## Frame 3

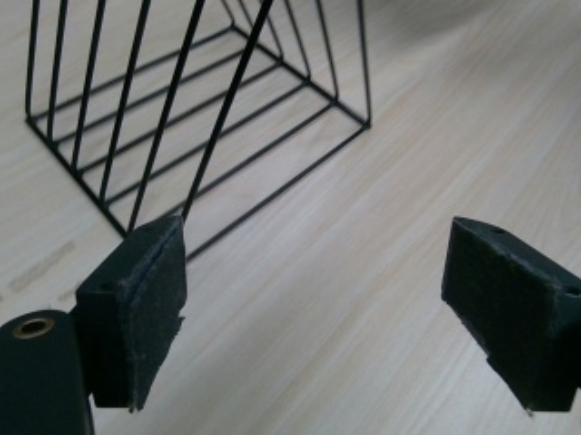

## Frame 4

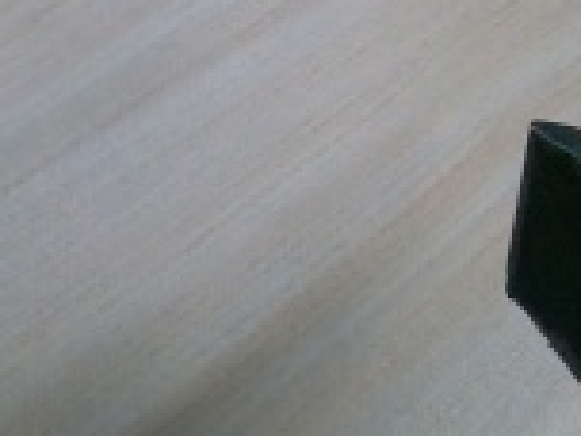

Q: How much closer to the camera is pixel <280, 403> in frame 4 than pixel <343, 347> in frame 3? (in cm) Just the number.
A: 7.6
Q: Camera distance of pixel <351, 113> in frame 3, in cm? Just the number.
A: 31.1
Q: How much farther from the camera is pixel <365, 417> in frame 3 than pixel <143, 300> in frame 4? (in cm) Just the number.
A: 5.8
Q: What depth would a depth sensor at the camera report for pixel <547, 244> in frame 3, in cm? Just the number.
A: 27.0
